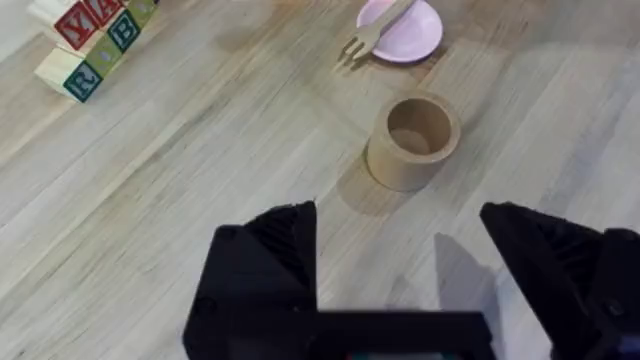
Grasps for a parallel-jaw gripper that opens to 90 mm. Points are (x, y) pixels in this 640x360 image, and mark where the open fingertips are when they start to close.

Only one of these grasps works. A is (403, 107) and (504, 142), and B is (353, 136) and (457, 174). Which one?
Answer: B

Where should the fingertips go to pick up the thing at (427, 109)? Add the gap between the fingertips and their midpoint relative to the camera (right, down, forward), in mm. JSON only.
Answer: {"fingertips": [[362, 122], [456, 168]], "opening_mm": 79, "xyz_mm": [70, -30, 279]}

